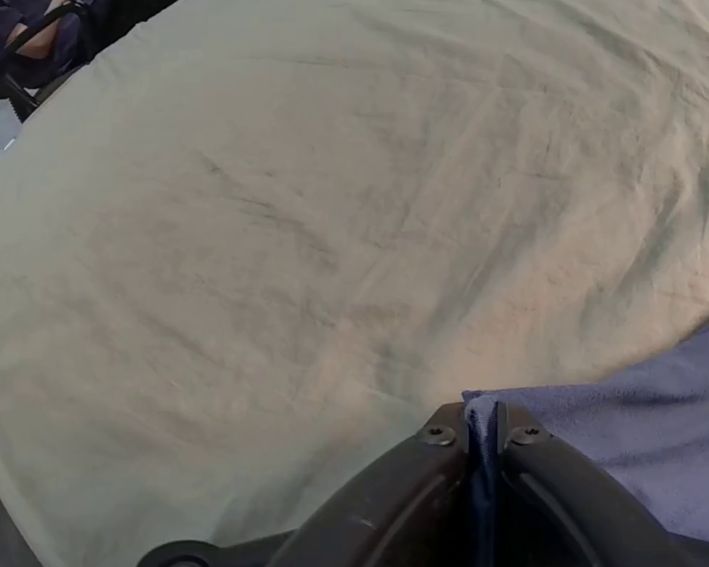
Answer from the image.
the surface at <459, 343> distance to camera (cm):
16.7
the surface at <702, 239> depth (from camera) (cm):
15.0
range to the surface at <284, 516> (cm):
15.2
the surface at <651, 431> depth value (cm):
11.7
